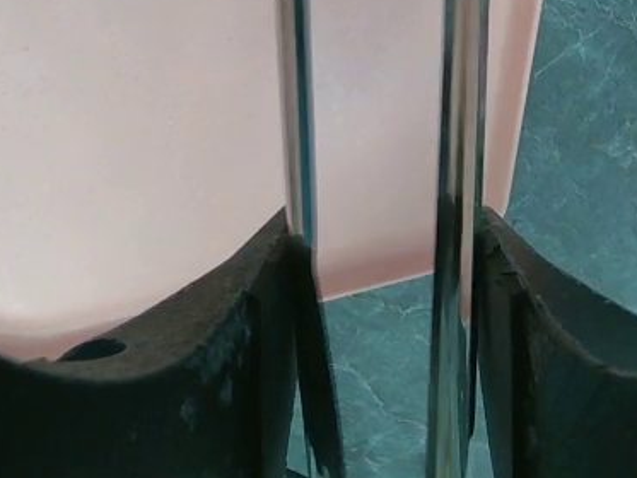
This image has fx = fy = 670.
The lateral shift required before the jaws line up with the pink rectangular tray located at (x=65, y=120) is 100 mm to the left.
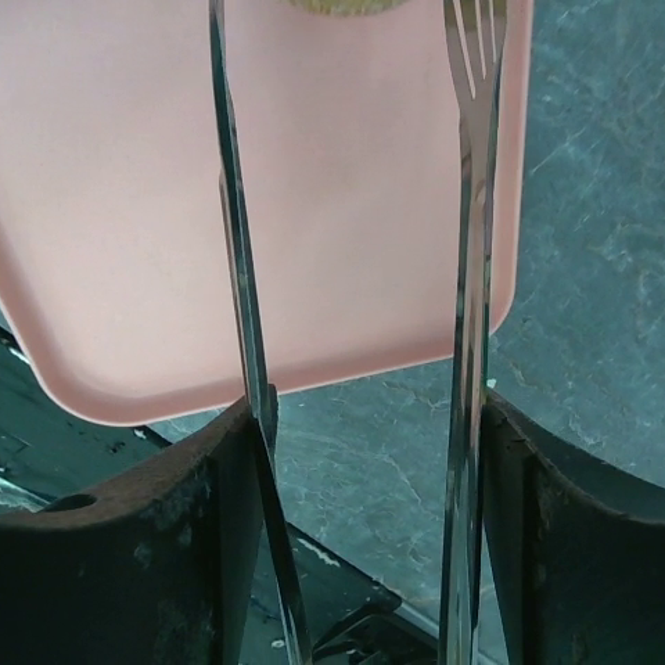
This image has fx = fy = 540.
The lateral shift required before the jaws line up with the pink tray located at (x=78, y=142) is 108 mm to the left.
